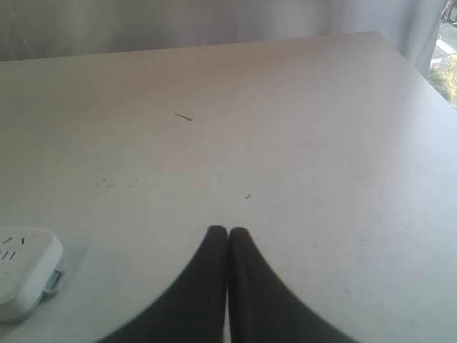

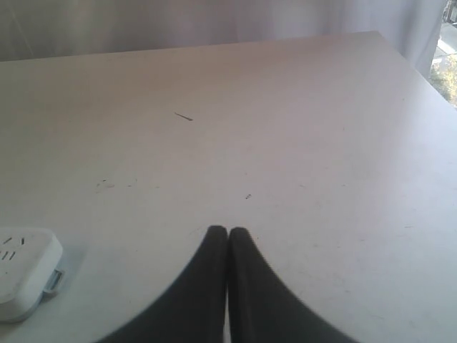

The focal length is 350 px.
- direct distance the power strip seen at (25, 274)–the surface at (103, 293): 2.2 inches
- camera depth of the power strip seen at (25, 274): 9.8 inches
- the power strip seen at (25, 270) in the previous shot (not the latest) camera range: 9.9 inches
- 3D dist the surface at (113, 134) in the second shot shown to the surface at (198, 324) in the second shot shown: 16.2 inches
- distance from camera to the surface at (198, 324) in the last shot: 2.5 inches
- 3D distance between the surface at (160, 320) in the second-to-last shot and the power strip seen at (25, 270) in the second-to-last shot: 9.1 inches
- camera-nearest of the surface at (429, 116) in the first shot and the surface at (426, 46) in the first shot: The surface at (429, 116) in the first shot
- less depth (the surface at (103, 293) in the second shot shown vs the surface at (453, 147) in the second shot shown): The surface at (103, 293) in the second shot shown
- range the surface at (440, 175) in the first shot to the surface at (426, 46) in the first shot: 18.4 inches
